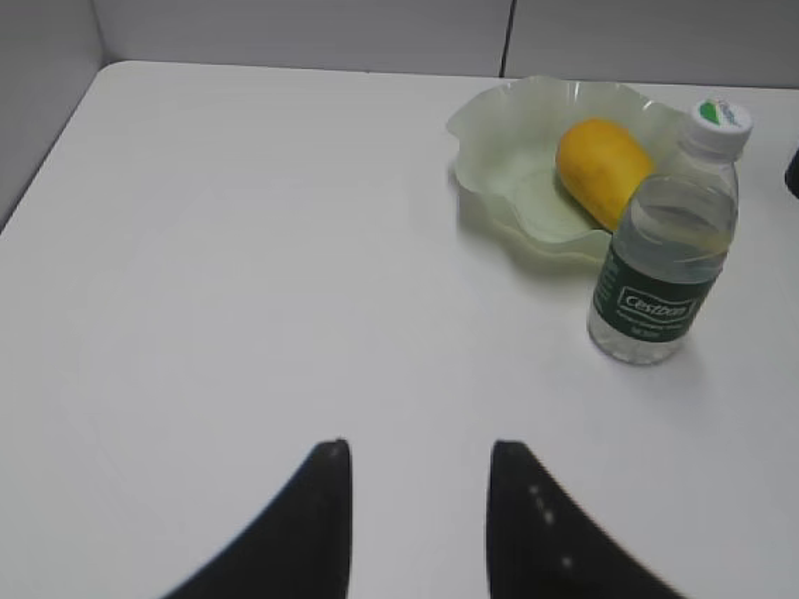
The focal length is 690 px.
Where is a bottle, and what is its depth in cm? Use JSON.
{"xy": [674, 236], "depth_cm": 37.9}
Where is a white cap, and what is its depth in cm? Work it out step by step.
Position in the image: (717, 126)
Edges: (687, 117), (746, 139)
Size in pixels = √((746 − 687)² + (139 − 117)²) = 63 px
Physical size ≈ 3.0 cm
Depth = focal length × physical size / size in pixels = 690 × 3.0 / 63 = 32.9 cm
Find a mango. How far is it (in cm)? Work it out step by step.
Position in the image: (602, 162)
Edges: (573, 196), (634, 139)
Size in pixels = √((634 − 573)² + (196 − 139)²) = 83 px
Physical size ≈ 6.1 cm
Depth = focal length × physical size / size in pixels = 690 × 6.1 / 83 = 50.7 cm
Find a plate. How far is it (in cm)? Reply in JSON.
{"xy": [510, 127], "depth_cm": 58.5}
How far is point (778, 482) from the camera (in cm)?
39.9
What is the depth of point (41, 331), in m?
0.448
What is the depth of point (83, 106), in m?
0.624
